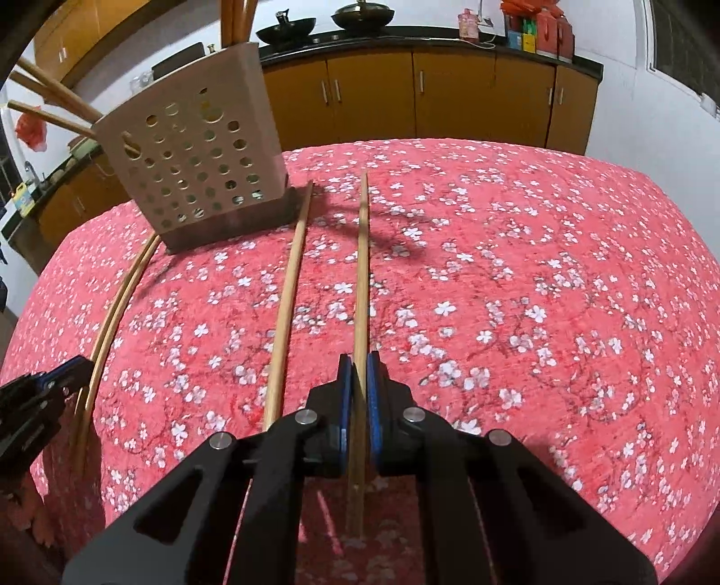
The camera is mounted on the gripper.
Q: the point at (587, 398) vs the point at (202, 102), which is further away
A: The point at (202, 102) sits farther back.
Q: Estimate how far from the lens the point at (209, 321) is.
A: Estimated at 15.7 cm.
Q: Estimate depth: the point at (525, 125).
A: 110.0 cm.
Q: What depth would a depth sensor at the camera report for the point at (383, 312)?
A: 15.0 cm or so.
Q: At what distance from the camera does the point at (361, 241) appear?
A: It's 18.3 cm away.
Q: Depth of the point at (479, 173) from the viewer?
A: Estimated at 23.8 cm.
